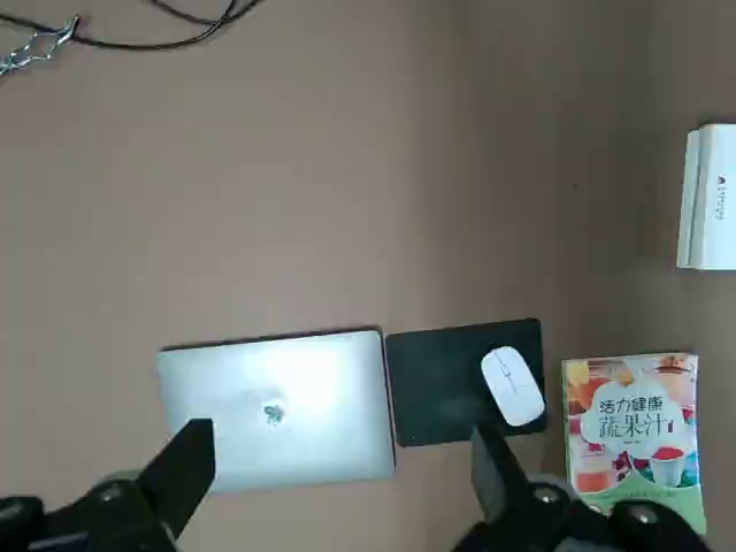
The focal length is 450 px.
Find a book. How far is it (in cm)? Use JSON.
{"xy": [630, 428], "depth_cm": 60.1}
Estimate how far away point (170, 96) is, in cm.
55.8
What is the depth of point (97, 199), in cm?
57.7
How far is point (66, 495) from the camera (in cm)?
63.8
